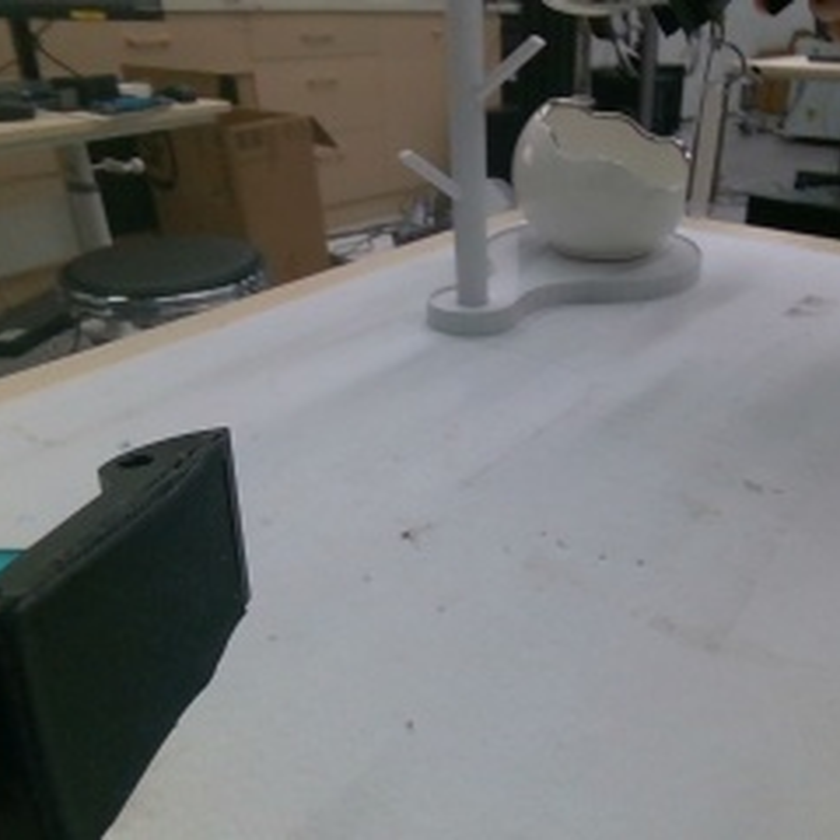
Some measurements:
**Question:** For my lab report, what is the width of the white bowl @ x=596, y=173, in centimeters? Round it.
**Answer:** 12 cm wide.

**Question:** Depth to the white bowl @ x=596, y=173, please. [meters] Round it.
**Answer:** 0.51 m.

